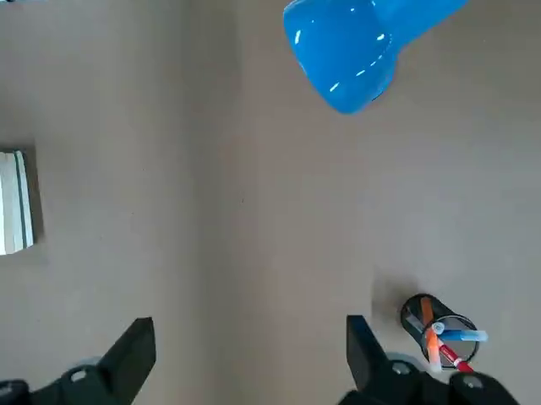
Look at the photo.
TCP advance needed to reach the blue desk lamp located at (359, 46):
116 mm
lateral correction for the blue desk lamp located at (359, 46):
right
Vertical direction from the gripper's centerline to the blue desk lamp located at (359, 46) in wrist view:
up
